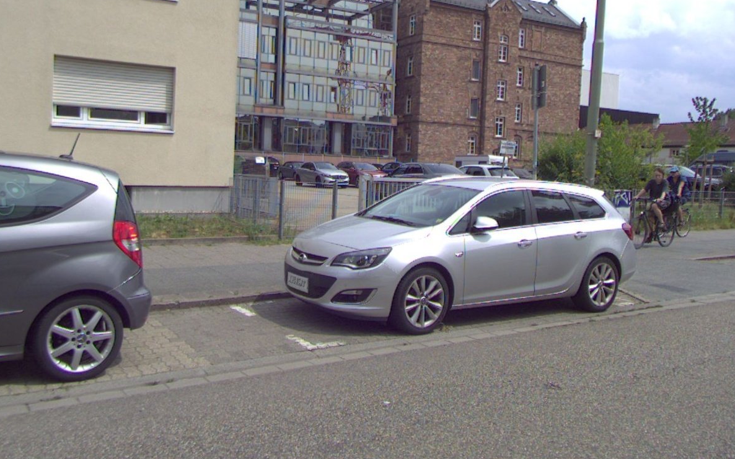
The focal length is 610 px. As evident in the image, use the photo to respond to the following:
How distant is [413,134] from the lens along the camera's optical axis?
61.3 meters

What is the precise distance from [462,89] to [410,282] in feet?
197

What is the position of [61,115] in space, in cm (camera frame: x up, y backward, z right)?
(223, -1185, -625)

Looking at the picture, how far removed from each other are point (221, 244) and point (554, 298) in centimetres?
541

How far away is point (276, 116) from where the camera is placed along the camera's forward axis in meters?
53.5

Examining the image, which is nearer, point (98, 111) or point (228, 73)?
point (98, 111)

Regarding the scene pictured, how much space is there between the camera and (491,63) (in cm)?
6443

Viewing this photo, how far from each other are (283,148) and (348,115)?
23.7ft

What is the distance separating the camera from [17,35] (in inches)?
436

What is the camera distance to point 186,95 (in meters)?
13.0

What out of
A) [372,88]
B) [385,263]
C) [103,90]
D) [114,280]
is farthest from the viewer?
[372,88]

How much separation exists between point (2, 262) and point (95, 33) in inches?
373

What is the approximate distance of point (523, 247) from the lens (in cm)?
677

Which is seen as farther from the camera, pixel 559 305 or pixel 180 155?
pixel 180 155

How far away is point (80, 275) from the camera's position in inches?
166

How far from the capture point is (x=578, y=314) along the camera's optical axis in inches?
283

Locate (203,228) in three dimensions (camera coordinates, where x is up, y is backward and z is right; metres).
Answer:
(0.01, -11.07, -3.04)

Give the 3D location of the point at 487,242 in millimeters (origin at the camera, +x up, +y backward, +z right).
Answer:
(-120, -6514, 1230)

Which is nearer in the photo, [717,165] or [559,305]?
[559,305]

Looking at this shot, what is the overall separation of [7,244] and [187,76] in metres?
9.81

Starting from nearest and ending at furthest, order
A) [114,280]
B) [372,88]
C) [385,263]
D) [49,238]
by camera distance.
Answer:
[49,238] < [114,280] < [385,263] < [372,88]

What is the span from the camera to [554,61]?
230 feet

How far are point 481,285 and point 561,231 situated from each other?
129 centimetres
